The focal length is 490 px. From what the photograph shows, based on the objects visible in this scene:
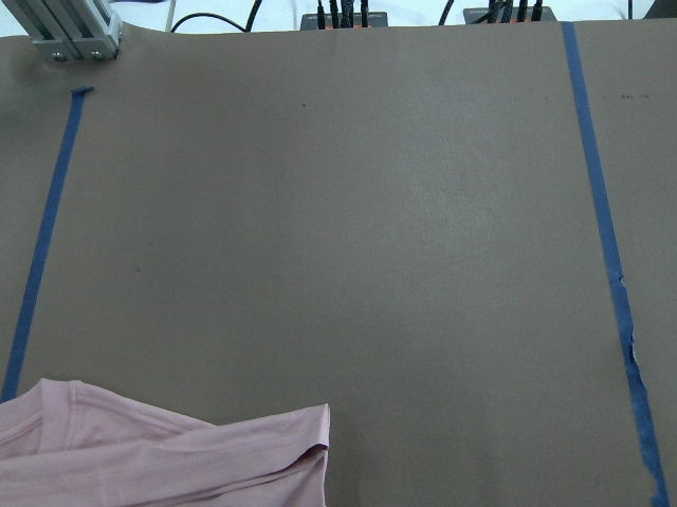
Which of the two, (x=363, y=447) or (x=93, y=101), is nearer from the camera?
(x=363, y=447)

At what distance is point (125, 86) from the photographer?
404 mm

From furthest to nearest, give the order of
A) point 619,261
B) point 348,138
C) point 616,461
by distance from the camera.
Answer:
point 348,138
point 619,261
point 616,461

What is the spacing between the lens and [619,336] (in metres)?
0.310

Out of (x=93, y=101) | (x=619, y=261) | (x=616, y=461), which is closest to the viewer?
(x=616, y=461)

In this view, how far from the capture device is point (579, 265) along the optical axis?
328mm

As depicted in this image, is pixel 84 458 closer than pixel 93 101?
Yes

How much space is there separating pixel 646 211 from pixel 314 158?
0.239 meters

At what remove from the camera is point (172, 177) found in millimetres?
369

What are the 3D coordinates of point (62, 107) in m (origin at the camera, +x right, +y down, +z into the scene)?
(-0.226, -0.119, 0.399)

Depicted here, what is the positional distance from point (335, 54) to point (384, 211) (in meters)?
0.150

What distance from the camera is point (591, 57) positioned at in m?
0.391

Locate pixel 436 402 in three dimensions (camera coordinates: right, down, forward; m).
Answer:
(0.059, 0.093, 0.301)

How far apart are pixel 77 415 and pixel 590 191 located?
1.236 feet

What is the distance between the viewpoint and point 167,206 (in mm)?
361

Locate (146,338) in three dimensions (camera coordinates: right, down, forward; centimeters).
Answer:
(-12.8, 5.8, 32.5)

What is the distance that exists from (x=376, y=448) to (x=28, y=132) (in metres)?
0.360

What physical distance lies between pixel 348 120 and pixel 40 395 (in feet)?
0.941

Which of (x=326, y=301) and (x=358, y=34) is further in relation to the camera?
(x=358, y=34)

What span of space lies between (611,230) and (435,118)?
0.150 m

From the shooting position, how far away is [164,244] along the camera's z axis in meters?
0.350

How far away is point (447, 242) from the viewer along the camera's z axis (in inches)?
13.36

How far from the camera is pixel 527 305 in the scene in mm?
320
